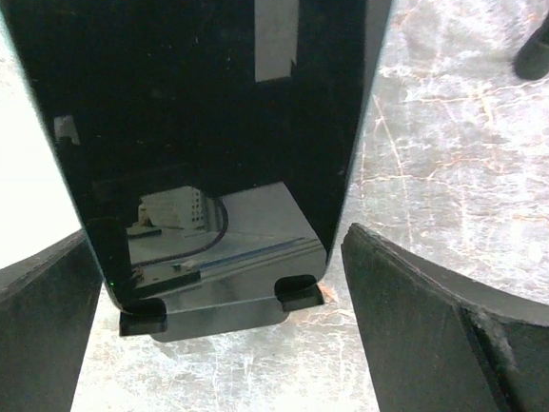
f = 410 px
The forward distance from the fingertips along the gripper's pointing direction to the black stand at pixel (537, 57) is 10.3 cm.
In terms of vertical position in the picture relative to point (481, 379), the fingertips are further up.
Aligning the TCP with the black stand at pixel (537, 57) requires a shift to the right.
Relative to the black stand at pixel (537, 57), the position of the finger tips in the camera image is lower.
